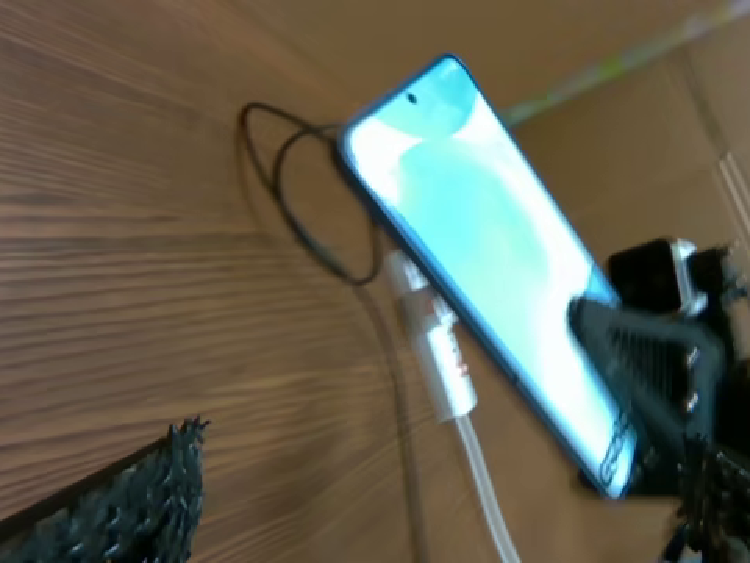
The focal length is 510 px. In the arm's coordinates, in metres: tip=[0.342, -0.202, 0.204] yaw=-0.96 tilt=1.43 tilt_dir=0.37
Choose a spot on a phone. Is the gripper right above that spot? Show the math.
Phone: pixel (455, 194)
Where the gripper would land: left of the image
Gap right in the image: about 0.001 m
Gap up in the image: about 0.092 m
Image right, in the arm's axes = (cos(yaw), sin(yaw)) = (cos(-0.96), sin(-0.96)) = (0.574, -0.819)
Image up, in the arm's axes = (-sin(yaw), cos(yaw)) = (0.819, 0.574)
Move = gap right * image right + gap up * image up = 0.001 * (0.574, -0.819) + 0.092 * (0.819, 0.574) = (0.076, 0.052) m
Target = tip + move = (0.342, -0.202) + (0.076, 0.052) = (0.418, -0.150) m
Distance to move = sqrt(0.076^2 + 0.052^2) = 0.092 m
Lined up (within 0.02 m)? 0.092 >= 0.02, so no
